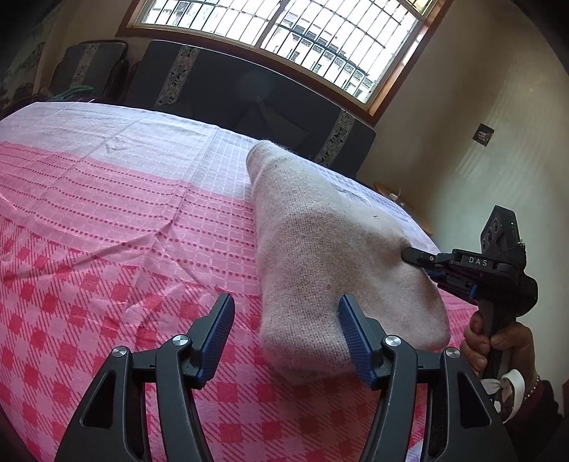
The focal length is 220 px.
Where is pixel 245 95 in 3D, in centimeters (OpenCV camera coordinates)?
(-21.6, -79.3, 98.9)

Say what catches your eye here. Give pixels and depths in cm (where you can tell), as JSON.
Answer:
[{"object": "pink checked bedsheet", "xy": [117, 227], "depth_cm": 14.6}, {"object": "barred window", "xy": [302, 38]}, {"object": "dark headboard", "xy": [248, 92], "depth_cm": 98.5}, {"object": "beige knitted garment", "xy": [320, 248], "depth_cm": 13.9}]

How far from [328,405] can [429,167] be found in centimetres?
210.2

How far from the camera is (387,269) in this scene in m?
0.18

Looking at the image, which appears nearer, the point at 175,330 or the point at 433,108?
the point at 175,330

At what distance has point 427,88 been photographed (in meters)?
1.18

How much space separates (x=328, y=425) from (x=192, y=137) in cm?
43.3

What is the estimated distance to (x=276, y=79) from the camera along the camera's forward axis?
970 millimetres

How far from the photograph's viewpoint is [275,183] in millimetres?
193

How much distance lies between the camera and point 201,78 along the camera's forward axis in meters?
0.88

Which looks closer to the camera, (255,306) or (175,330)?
(175,330)

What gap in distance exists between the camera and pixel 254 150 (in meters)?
0.26

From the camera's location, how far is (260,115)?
1005mm

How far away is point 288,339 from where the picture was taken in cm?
10.7

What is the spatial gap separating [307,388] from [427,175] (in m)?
2.07

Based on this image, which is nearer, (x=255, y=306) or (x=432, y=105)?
(x=255, y=306)

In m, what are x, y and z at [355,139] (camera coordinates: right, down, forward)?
(0.459, -0.663, 1.265)

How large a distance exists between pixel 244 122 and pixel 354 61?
112.7cm
